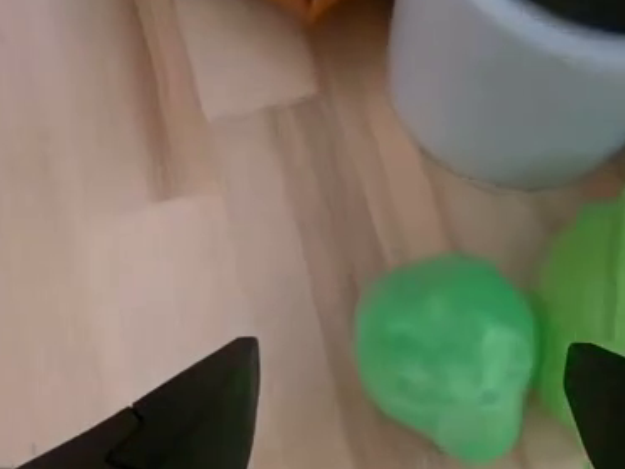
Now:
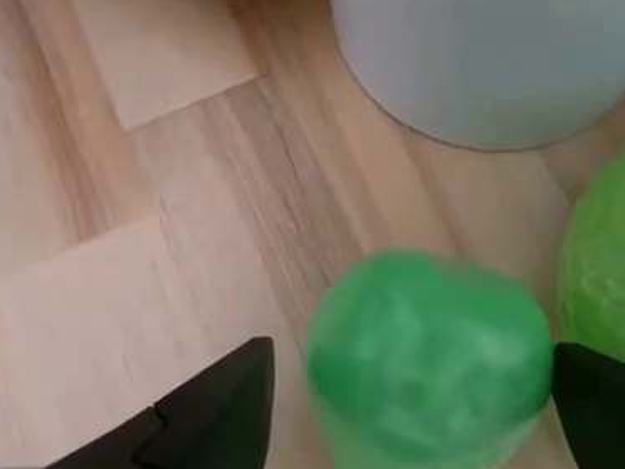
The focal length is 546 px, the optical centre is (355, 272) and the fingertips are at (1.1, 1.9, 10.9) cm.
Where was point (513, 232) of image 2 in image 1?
[500, 254]
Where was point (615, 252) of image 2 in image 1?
[571, 280]
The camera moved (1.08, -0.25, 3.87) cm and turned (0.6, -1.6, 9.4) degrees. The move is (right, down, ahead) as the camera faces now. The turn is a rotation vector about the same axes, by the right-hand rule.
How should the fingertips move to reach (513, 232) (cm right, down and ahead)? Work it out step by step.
Match in image 1: (500, 254)
Lens distortion: small
With the camera's turn undone = (500, 254) rotated by (-0.6, 1.6, -9.4) degrees = (512, 235)
Disparity in y = 235 - 232 = 3 px, too small to triangulate
Estimated depth ≈ 15.0 cm
Right of the camera = (x - centre x) * depth / focal length = (513 - 355) * 15.0 / 546 = 4.3 cm
Down from the camera = (y - centre y) * depth / focal length = (232 - 272) * 15.0 / 546 = -1.1 cm
Offset = (right, down, depth) - fingertips = (4.3, -1.1, 15.0) - (1.1, 1.9, 10.9) = (3.2, -3.0, 4.1) cm
If I closed now, would that point be between the fingertips? no
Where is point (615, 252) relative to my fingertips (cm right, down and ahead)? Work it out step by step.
Match in image 1: (571, 280)
Lens distortion: small
With the camera's turn undone = (571, 280) rotated by (-0.6, 1.6, -9.4) degrees = (588, 249)
Disparity in x = 588 - 615 = -27 px
Pixels from centre = 588 - 355 = 233 px
Depth = (focal length * move right - pixels from centre * move ahead) / disparity = (546 * 1.08 - 233 * 3.87) / (-27) = (589.68 - 901.71) / (-27) = -312.03 / (-27) = 11.6 cm
Right of the camera = (x - centre x) * depth / focal length = (615 - 355) * 11.6 / 546 = 5.5 cm
Down from the camera = (y - centre y) * depth / focal length = (252 - 272) * 11.6 / 546 = -0.4 cm
Offset = (right, down, depth) - fingertips = (5.5, -0.4, 11.6) - (1.1, 1.9, 10.9) = (4.4, -2.3, 0.7) cm
If I closed now, would that point be between the fingertips? no
